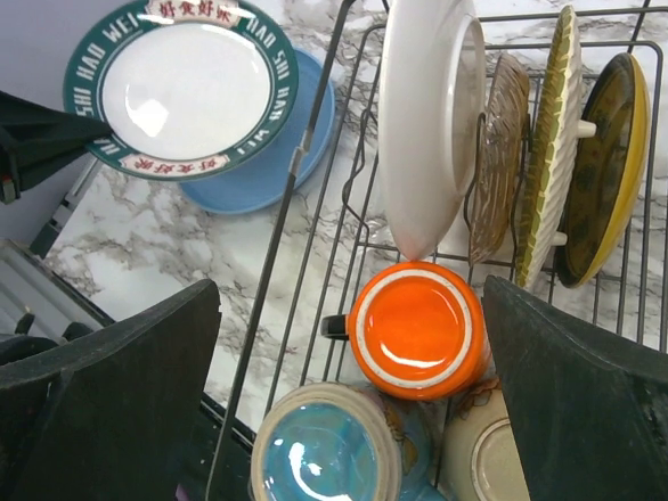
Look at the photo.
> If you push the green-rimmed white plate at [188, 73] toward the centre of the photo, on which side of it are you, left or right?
left
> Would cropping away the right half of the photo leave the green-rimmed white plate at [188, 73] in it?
yes
